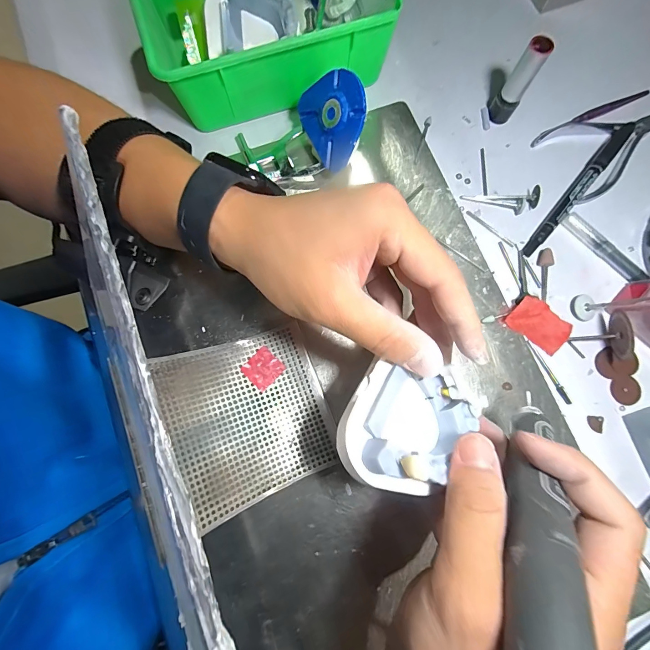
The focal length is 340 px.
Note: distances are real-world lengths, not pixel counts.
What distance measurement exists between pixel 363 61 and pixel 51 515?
0.380 metres

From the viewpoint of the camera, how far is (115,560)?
0.230 metres

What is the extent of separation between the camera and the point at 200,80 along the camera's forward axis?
0.227 metres

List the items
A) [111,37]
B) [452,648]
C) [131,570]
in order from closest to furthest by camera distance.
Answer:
[452,648], [131,570], [111,37]

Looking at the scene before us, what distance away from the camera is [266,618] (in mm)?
208

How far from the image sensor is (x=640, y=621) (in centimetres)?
21.0

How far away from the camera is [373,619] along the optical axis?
0.673 ft

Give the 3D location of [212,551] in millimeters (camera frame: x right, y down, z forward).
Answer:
(-72, 145, 217)

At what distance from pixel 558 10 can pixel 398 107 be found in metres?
0.174

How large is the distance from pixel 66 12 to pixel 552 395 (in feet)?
1.926

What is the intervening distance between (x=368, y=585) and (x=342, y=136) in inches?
11.71

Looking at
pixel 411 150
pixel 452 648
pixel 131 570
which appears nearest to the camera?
pixel 452 648

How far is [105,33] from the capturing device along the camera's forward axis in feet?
1.266

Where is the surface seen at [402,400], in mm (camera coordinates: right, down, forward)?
(40, 39, 173)

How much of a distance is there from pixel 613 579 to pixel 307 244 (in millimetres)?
180

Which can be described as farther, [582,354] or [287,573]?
[582,354]

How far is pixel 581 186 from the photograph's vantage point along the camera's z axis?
0.257 meters

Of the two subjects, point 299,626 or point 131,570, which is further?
point 131,570

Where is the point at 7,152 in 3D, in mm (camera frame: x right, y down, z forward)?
(-189, -103, 201)

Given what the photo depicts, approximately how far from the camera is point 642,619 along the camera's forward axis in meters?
0.210

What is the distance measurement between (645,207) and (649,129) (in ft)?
0.216

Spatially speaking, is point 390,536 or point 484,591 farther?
point 390,536

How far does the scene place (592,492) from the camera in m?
0.139
